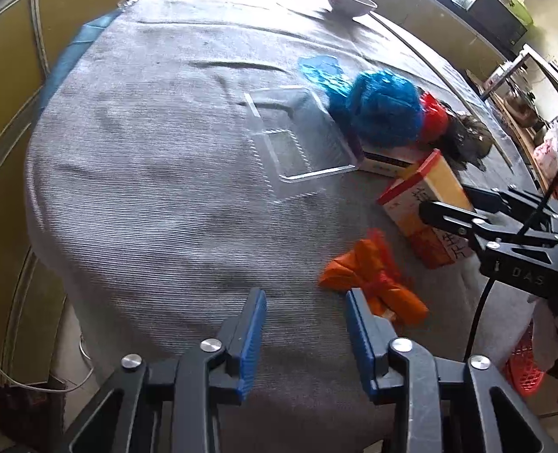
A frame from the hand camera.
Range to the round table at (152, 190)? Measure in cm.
16.8 centimeters, roughly.
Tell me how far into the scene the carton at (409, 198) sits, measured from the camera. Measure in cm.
Around 18.7 centimeters.
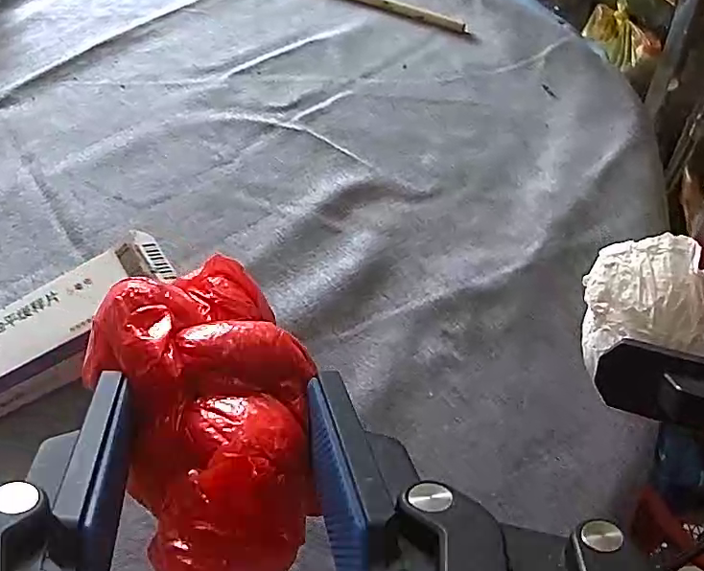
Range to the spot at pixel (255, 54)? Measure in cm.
39.5 centimeters, roughly.
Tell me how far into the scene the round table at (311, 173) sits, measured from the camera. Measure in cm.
Around 32.7 centimeters.
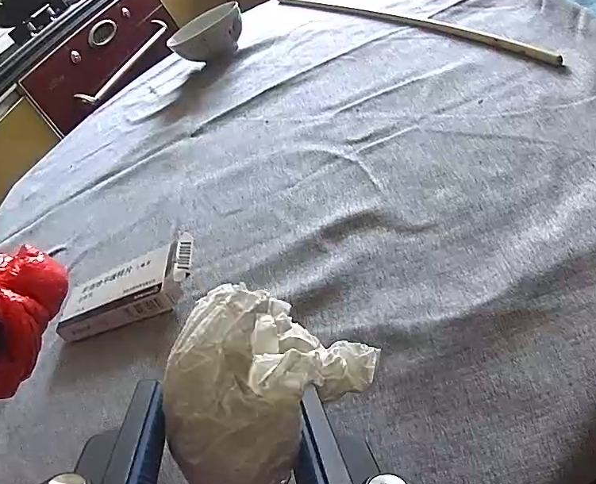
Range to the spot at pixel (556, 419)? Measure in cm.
15.7 centimeters, roughly.
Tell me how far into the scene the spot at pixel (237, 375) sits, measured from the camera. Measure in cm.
Around 10.1 centimeters.
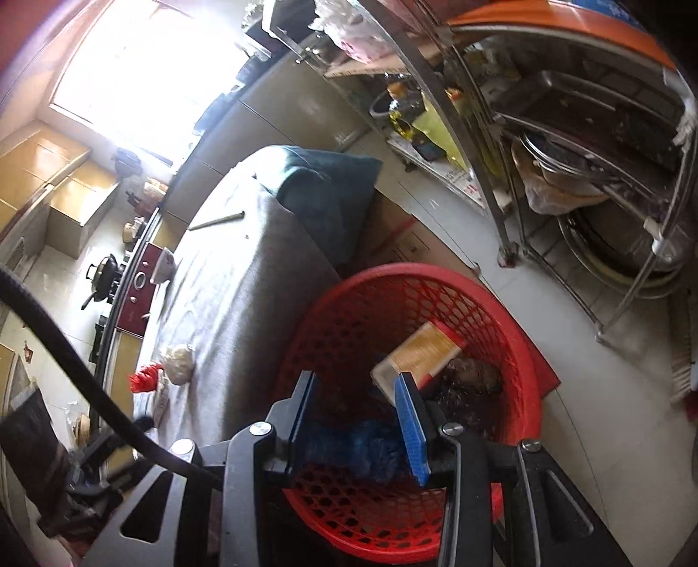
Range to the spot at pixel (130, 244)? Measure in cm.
152.5 centimeters, roughly.
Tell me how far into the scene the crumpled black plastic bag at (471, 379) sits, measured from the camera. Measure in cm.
Around 19.6 centimeters.
